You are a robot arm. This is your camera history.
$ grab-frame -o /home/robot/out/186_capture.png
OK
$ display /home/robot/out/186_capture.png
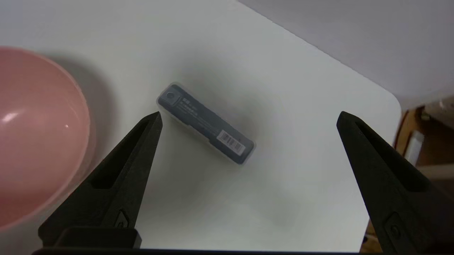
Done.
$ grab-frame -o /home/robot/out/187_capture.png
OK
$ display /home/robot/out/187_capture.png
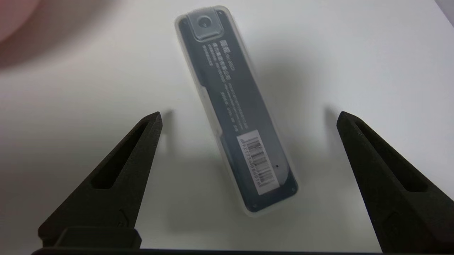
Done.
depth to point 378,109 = 177 millimetres
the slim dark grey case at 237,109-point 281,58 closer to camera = The slim dark grey case at 237,109
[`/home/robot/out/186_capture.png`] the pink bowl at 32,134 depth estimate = 241 millimetres
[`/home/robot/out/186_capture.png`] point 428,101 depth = 343 millimetres
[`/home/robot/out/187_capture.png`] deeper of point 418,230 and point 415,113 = Point 415,113
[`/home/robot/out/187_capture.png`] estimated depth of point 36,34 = 148 millimetres
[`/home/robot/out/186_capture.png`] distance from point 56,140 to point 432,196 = 304 millimetres
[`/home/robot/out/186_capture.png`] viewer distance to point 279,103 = 318 millimetres
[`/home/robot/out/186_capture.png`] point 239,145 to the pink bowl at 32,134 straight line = 223 millimetres
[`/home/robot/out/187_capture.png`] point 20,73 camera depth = 142 millimetres
